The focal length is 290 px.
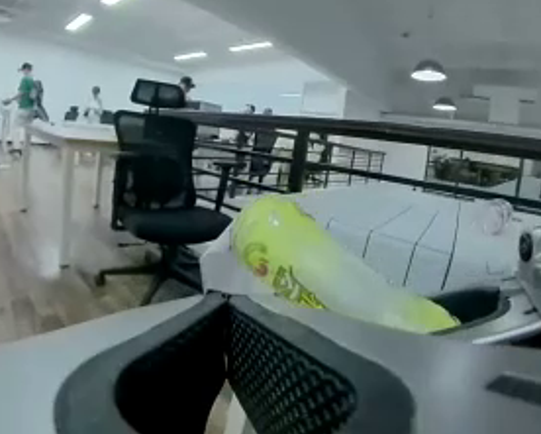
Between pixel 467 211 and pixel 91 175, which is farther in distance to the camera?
pixel 91 175

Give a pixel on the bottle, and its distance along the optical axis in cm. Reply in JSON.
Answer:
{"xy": [332, 266], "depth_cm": 20.2}

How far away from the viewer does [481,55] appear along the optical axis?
4.898 metres

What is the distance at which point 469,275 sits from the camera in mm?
380

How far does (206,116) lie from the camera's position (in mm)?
1827

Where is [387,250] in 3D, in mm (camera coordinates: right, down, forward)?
(171, 52, 440)

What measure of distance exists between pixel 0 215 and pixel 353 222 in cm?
262.3

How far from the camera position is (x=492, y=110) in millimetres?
5589

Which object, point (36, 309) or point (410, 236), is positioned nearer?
point (410, 236)

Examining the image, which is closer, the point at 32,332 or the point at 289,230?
the point at 289,230

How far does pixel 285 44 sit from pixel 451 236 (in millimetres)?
3738

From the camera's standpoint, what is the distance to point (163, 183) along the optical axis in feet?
5.331

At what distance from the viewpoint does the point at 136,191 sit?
1.522m

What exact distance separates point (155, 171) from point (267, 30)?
2.608m

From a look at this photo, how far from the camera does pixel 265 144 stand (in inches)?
177.81

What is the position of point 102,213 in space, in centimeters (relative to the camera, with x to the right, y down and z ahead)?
(-152.9, 1.2, 248.4)

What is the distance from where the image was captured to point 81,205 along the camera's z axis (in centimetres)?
254.8

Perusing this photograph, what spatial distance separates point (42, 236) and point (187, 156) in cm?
120.6
